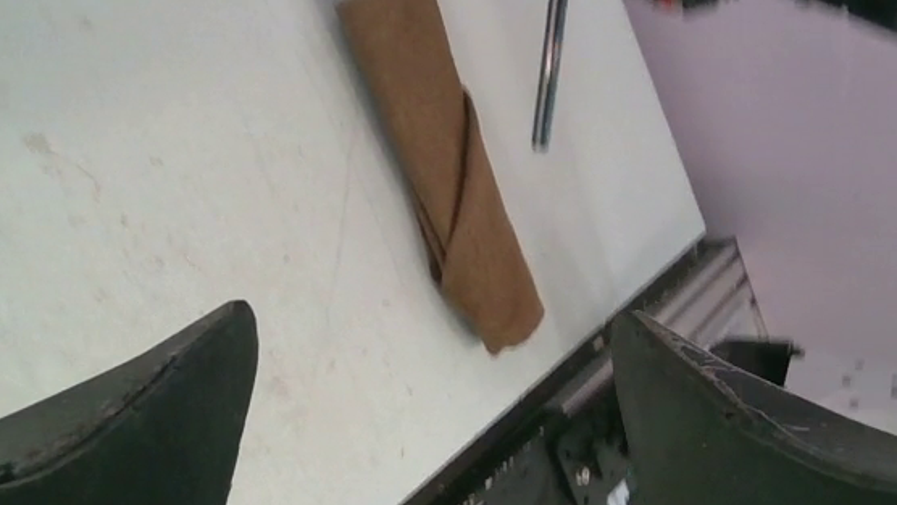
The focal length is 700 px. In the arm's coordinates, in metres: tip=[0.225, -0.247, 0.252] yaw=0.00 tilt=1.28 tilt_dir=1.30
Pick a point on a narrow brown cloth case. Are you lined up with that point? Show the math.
Narrow brown cloth case: pixel (391, 20)
Where the gripper would land if lowered straight down: (91, 392)
Offset right in the image ≈ 0.141 m
Offset up in the image ≈ 0.244 m
Image right, in the arm's axes = (cos(yaw), sin(yaw)) = (cos(0.00), sin(0.00)) = (1.000, 0.000)
Image up, in the arm's axes = (-sin(yaw), cos(yaw)) = (0.000, 1.000)
Move = offset right · image right + offset up · image up = 0.141 · (1.000, 0.000) + 0.244 · (0.000, 1.000) = (0.141, 0.244) m
Target = tip + move = (0.225, -0.247) + (0.141, 0.244) = (0.366, -0.003) m
Length of the move = √(0.141² + 0.244²) = 0.282 m
Lined up (within 0.02 m)? 0.282 ≥ 0.02, so no
